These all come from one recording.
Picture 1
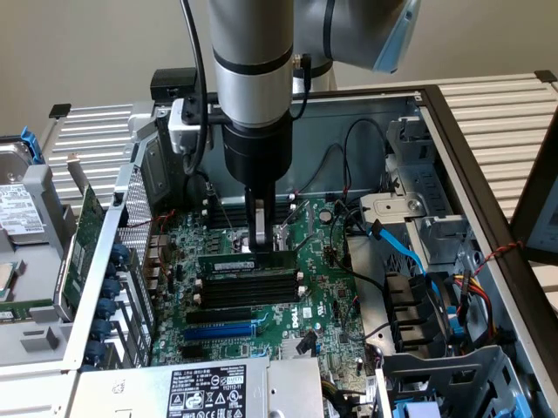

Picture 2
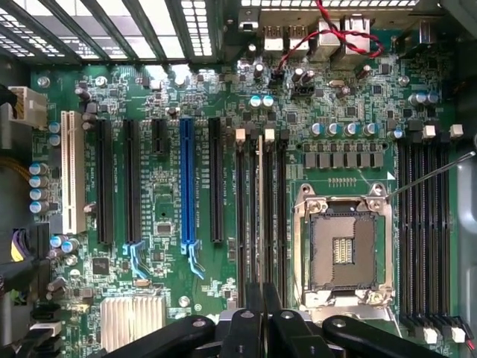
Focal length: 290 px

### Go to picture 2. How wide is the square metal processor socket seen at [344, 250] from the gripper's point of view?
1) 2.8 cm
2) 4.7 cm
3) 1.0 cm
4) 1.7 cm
2) 4.7 cm

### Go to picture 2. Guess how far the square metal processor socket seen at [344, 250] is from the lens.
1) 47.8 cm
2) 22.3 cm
2) 22.3 cm

